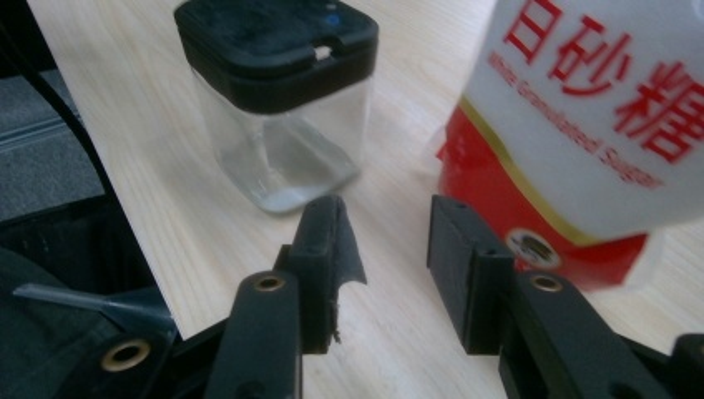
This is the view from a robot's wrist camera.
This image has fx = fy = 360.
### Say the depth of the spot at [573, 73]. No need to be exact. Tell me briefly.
The camera sees the spot at [573, 73] at a depth of 11 cm.

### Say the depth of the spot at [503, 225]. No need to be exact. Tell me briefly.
The camera sees the spot at [503, 225] at a depth of 16 cm.

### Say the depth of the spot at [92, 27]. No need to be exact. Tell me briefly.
The camera sees the spot at [92, 27] at a depth of 31 cm.

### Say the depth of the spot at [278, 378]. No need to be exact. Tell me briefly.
The camera sees the spot at [278, 378] at a depth of 5 cm.

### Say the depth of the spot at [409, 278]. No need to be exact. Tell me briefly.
The camera sees the spot at [409, 278] at a depth of 18 cm.

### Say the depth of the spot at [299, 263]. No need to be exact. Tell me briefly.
The camera sees the spot at [299, 263] at a depth of 7 cm.

